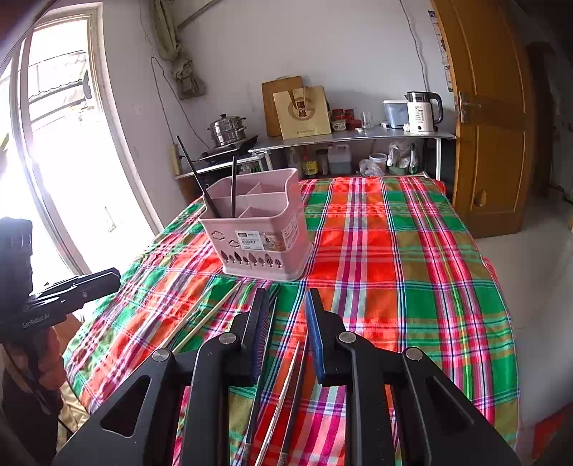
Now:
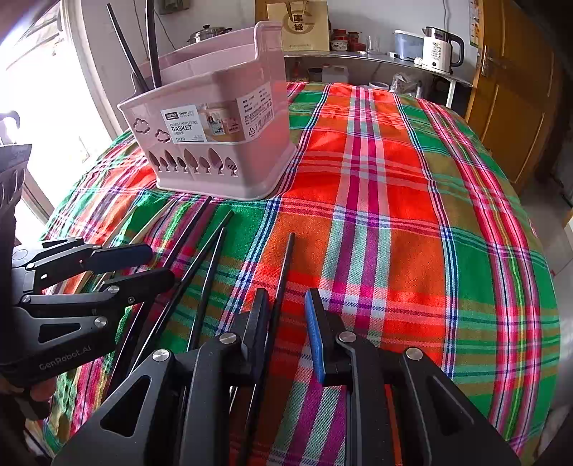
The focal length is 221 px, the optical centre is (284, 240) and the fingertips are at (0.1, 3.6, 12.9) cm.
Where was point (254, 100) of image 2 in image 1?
[289, 228]
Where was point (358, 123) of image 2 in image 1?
[352, 219]
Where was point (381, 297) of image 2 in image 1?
[361, 322]
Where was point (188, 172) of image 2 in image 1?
[249, 265]
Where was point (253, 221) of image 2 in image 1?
[293, 292]
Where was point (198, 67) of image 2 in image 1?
[252, 200]
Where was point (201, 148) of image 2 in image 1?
[260, 253]
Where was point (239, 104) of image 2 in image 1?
[282, 233]
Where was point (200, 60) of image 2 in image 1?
[253, 197]
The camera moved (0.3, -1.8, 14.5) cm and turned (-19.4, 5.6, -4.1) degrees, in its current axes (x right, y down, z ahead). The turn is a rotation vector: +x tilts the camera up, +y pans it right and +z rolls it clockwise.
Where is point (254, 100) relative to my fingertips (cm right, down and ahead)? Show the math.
Match in image 1: (289, 228)
Lens distortion: too large to triangulate
Depth by eye ≈ 12.8 cm
Right of the camera ≈ -2.1 cm
Down from the camera ≈ -9.6 cm
Offset = (right, down, depth) - fingertips = (-2.1, -9.6, 12.8) - (0.1, 3.6, 12.9) = (-2.2, -13.2, -0.1) cm
Between the fingers? no
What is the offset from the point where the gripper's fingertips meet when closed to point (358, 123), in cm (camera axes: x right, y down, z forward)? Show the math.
Match in image 1: (352, 219)
Lens distortion: too large to triangulate
Depth by eye ≈ 25.5 cm
Right of the camera ≈ 9.9 cm
Down from the camera ≈ -15.7 cm
Offset = (right, down, depth) - fingertips = (9.9, -15.7, 25.5) - (0.1, 3.6, 12.9) = (9.8, -19.3, 12.6) cm
Between the fingers? no
